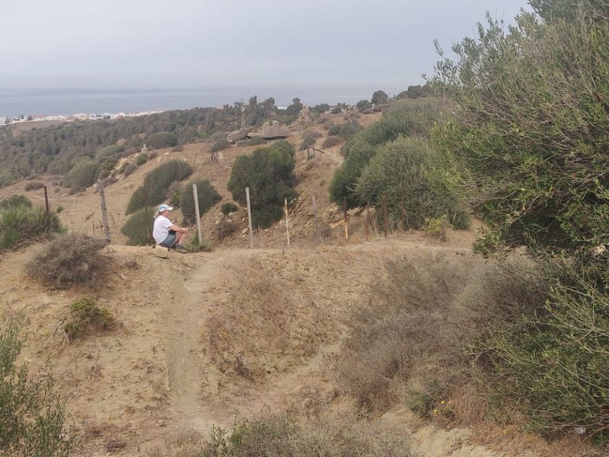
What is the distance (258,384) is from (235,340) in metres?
1.05

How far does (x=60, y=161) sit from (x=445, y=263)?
60.4m

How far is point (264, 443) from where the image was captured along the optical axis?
504 cm

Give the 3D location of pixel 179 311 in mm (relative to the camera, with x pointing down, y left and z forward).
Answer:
(1587, 2402, 10508)

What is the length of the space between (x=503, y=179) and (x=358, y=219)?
16622 millimetres

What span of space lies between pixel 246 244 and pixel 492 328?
16.5m

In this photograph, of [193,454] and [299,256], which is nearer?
[193,454]

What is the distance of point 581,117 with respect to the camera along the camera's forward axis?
5.15 meters

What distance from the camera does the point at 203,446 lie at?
5.88 m

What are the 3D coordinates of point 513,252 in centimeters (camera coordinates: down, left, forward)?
(29, -257, 674)

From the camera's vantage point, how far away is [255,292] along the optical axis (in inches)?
458

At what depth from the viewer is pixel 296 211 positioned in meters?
27.2

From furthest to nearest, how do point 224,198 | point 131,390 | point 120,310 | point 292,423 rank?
1. point 224,198
2. point 120,310
3. point 131,390
4. point 292,423

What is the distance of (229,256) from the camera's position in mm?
13688

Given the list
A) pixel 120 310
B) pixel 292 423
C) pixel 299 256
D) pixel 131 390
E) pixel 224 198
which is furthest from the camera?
pixel 224 198

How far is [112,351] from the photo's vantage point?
8.99 meters

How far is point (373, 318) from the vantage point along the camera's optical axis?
9.87 metres

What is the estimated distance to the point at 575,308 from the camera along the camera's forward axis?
16.6ft

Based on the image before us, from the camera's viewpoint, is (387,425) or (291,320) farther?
(291,320)

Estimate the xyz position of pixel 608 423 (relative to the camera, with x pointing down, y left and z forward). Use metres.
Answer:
(1.69, -2.63, 4.76)

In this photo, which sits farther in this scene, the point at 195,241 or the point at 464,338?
the point at 195,241

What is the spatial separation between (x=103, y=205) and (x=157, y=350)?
22.2 feet

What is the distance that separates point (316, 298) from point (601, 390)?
27.1 ft
